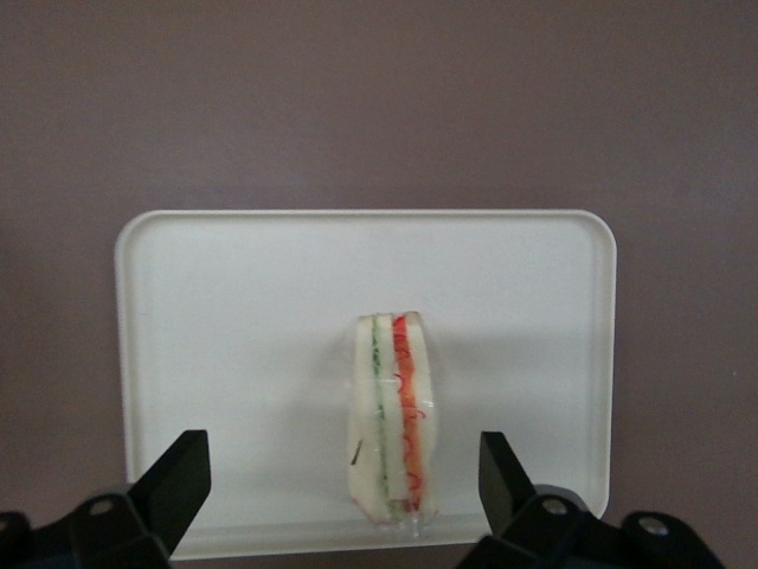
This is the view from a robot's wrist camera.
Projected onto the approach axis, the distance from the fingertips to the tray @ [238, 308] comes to 18.8 cm.
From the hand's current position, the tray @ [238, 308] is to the left.
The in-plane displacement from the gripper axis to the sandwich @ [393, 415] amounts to 2.1 cm to the right and 5.3 cm down.
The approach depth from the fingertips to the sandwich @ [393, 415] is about 13.4 cm.
